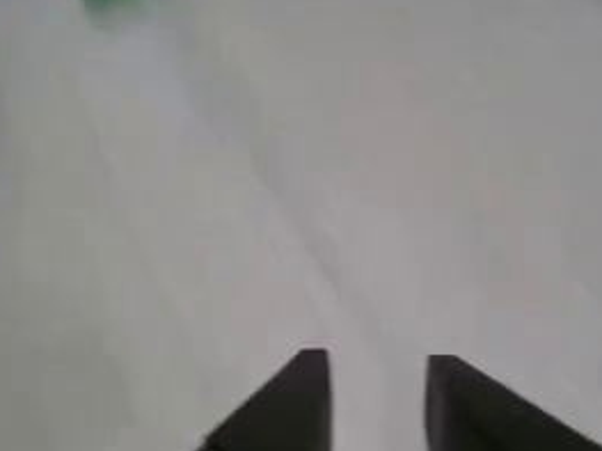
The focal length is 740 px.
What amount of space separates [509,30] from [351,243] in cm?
12.4

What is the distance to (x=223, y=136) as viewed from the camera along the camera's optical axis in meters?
0.29

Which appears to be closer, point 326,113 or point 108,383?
point 108,383

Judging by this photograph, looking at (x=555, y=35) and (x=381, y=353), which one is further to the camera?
(x=555, y=35)

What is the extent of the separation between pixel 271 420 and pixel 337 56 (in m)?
0.24

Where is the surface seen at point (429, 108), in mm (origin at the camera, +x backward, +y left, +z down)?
(-284, -49, -44)

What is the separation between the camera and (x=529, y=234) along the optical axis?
0.802 feet

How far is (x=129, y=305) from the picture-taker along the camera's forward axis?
243mm

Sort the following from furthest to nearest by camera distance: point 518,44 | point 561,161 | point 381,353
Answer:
point 518,44
point 561,161
point 381,353

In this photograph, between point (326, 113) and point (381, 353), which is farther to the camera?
point (326, 113)

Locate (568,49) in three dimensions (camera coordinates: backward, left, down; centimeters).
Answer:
(-29.6, -10.7, -7.0)

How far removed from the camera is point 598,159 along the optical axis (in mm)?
261

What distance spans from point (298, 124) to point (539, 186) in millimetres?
92

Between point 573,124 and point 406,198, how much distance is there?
0.230ft

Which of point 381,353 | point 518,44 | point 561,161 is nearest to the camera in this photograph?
point 381,353

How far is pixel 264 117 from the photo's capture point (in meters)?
0.29

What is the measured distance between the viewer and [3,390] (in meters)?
0.23

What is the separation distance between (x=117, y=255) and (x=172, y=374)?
52mm

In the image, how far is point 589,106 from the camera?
0.28m

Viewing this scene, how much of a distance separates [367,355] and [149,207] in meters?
0.10

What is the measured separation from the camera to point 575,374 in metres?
0.21

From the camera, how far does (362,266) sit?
0.800 feet

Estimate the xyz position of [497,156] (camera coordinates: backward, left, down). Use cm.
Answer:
(-26.7, -7.1, -2.4)
